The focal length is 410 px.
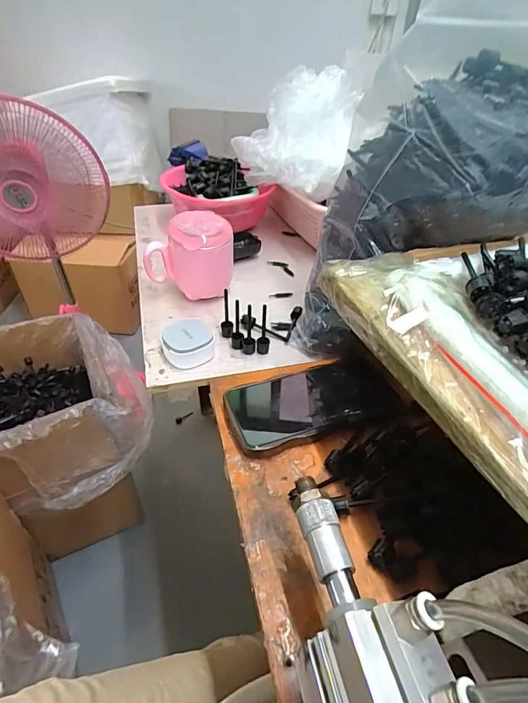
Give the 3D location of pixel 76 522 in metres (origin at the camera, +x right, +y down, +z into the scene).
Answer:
(-0.393, 0.358, 0.854)

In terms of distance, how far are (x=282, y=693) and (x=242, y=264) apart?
1.707 feet

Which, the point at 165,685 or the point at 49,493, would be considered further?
the point at 49,493

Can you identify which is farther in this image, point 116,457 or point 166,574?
point 166,574

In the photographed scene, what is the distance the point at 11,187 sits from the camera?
79.9cm

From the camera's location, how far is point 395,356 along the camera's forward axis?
0.851 feet

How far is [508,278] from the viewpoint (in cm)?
26.4

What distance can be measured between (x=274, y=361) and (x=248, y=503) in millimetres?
177

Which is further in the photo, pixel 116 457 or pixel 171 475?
pixel 171 475

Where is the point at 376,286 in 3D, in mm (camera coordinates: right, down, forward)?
(82, -47, 297)

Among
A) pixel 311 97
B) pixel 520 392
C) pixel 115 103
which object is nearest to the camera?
pixel 520 392

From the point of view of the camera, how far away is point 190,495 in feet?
3.999

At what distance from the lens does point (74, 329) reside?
3.196ft

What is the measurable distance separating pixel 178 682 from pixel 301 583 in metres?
0.245

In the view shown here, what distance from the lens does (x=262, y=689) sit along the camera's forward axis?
38.0 centimetres

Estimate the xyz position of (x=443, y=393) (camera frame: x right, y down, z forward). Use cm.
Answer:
(10.0, 2.4, 22.7)

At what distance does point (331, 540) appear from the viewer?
9.24 inches

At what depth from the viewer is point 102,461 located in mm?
832

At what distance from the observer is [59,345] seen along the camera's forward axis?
0.986 metres

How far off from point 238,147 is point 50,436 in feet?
1.878

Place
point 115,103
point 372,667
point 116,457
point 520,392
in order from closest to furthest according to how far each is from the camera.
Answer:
1. point 372,667
2. point 520,392
3. point 116,457
4. point 115,103

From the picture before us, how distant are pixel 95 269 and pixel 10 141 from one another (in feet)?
2.168

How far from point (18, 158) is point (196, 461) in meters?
0.896
